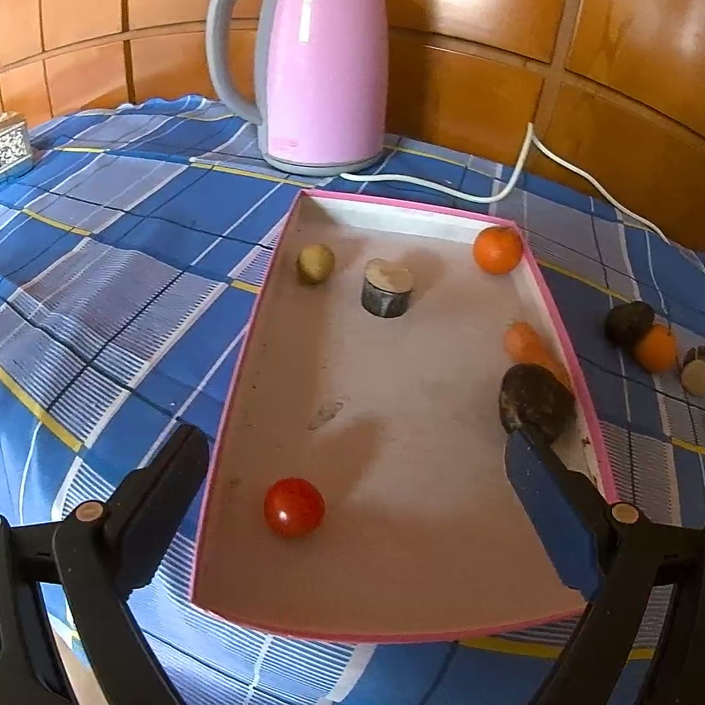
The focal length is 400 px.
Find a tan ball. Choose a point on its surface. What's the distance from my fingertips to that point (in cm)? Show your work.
Where the fingertips would meet: pixel (354, 418), depth ≈ 13.1 cm
Tan ball: pixel (316, 263), depth ≈ 26.0 cm
Forward = object depth - fingertip depth = 26.0 - 13.1 = 12.9 cm
Right of the fingertips ≈ -2.5 cm
Down from the fingertips ≈ -6.9 cm
Straight-line distance = √(forward² + right² + down²) = √(12.9² + (-2.5)² + (-6.9)²) = 14.8 cm
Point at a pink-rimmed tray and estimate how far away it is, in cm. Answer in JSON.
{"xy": [256, 331], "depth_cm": 21.1}
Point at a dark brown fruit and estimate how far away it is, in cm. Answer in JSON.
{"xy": [537, 402], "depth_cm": 18.7}
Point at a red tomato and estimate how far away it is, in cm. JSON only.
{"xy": [295, 507], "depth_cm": 14.4}
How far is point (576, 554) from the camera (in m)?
0.06
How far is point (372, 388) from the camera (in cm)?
21.7
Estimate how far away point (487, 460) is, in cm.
19.0
